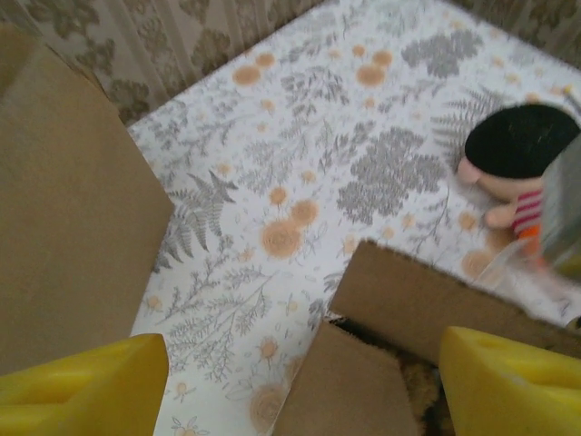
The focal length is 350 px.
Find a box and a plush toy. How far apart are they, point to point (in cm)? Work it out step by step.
Box: pixel (85, 208), depth ≈ 26.3 cm
Plush toy: pixel (513, 145), depth ≈ 35.2 cm
Difference in the image plane ≈ 38.2 cm
Depth difference = 35.2 − 26.3 = 8.9 cm
Total distance = √(difference in the image plane² + depth difference²) = √(38.2² + 8.9²) = 39.2 cm
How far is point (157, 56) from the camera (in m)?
0.468
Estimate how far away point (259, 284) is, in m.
0.382
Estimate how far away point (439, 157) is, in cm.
44.5
